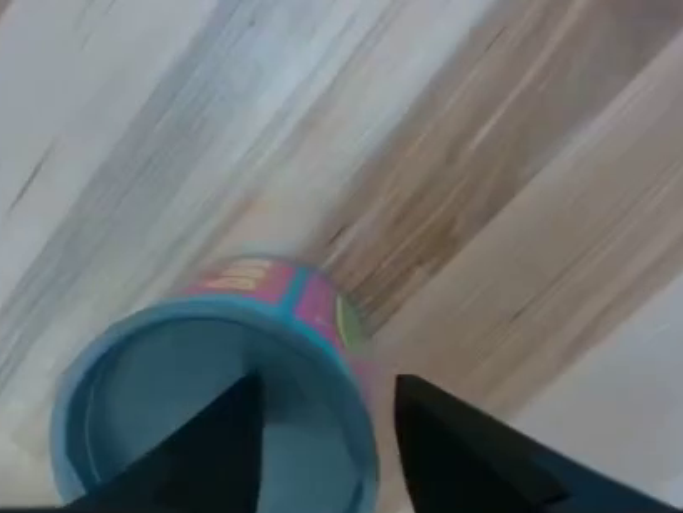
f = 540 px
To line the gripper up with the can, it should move 1 cm to the left and 2 cm up.
